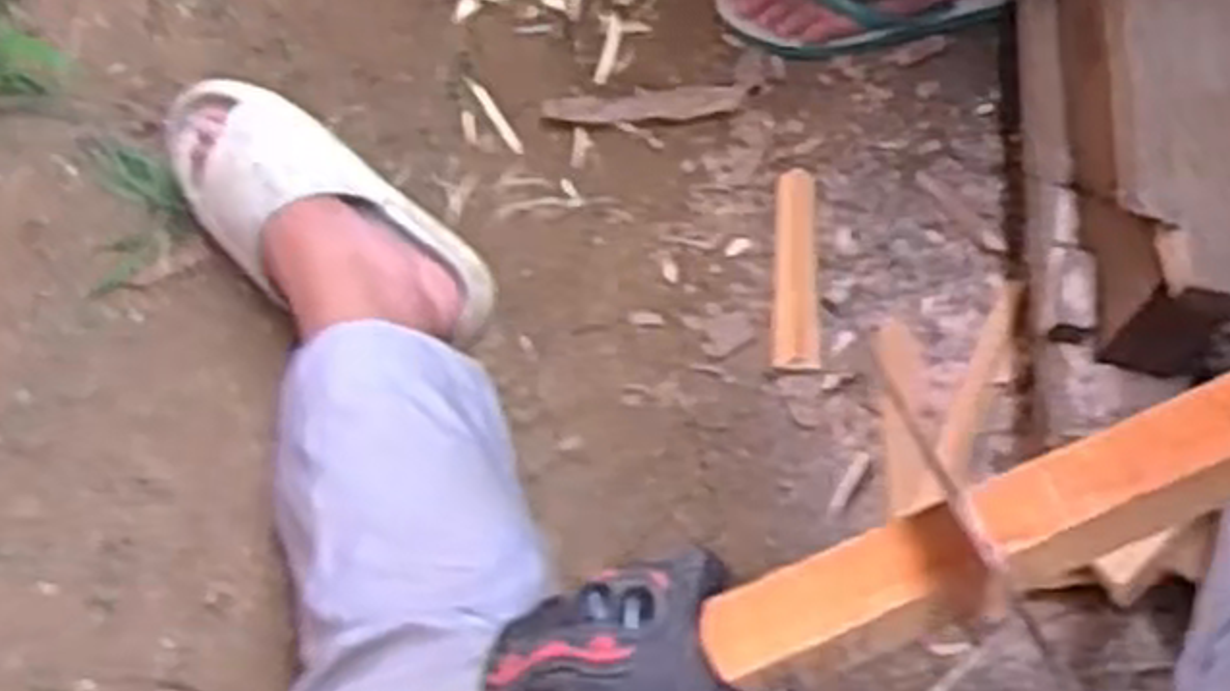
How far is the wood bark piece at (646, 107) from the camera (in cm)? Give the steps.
Endpoints: (542, 116), (747, 101)
Real size ≈ 17.5 cm
Apparent size = √((747 - 542)² + (116 - 101)²) = 206 px
Focal length ≈ 1480 px
Depth = focal length · real size / apparent size = 1480 · 17.5 / 206 = 125.7 cm
